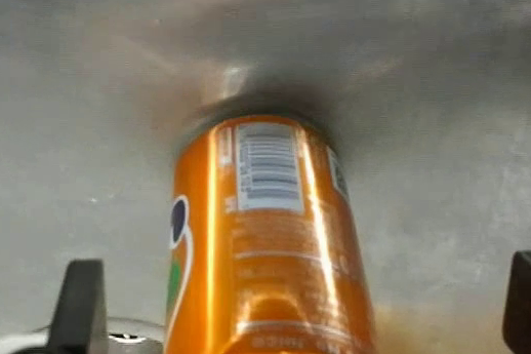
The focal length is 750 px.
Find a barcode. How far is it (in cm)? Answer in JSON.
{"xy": [264, 140], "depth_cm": 22.3}
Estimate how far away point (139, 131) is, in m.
0.246
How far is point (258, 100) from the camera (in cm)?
23.6
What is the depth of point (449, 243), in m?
0.270
